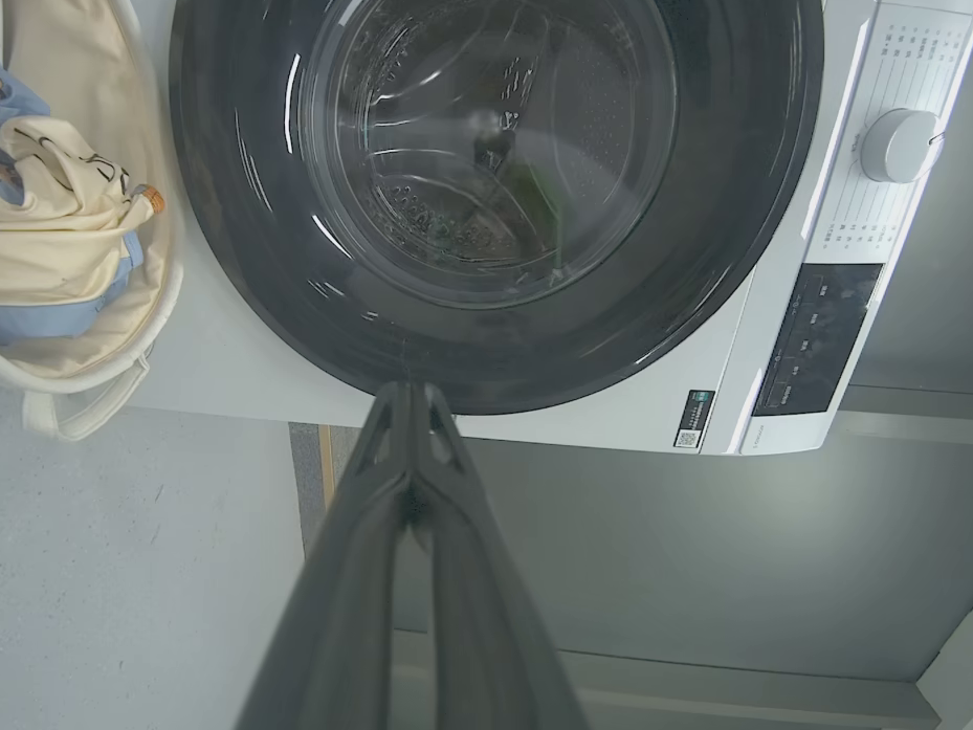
To grasp the dial, what opening width is needed? I need it in inches.
That'd be about 2.1 in.

Straight-line distance, the dial to the dark panel? I need it in inches.
Estimated: 6.7 in.

Camera-to-dark panel range? I need it in inches.
18.3 in or so.

